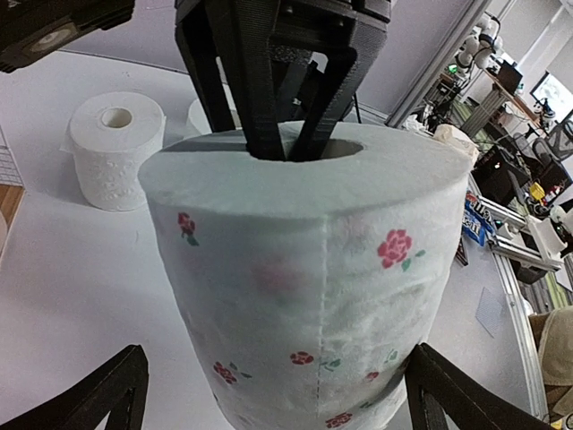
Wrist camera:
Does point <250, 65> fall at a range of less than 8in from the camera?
Yes
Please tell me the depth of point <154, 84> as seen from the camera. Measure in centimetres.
50.6cm
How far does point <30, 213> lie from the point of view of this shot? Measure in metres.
0.289m
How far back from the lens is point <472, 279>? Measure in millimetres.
483mm
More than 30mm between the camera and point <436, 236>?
Yes
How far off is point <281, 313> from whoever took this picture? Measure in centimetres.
6.1cm
